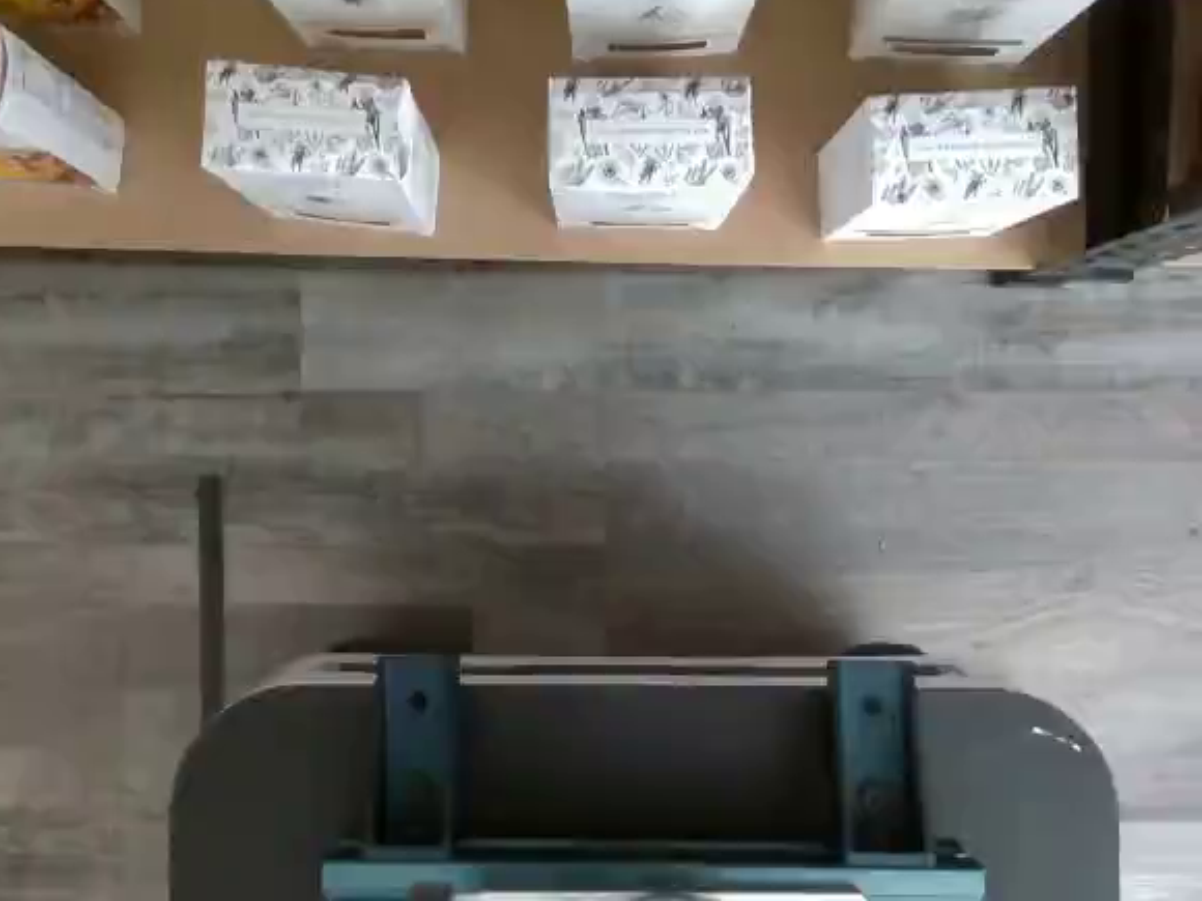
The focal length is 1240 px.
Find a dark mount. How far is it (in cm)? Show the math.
Position in the image: (643, 775)
Edges: (177, 772), (1109, 772)
Span in the image = 1109 - 177 = 932 px
Actual span ≈ 49.9 cm
Depth = focal length · actual span / span in the image = 1240 · 49.9 / 932 = 66.4 cm
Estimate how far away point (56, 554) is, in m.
1.02
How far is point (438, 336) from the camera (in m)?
1.01
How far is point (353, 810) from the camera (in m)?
0.68
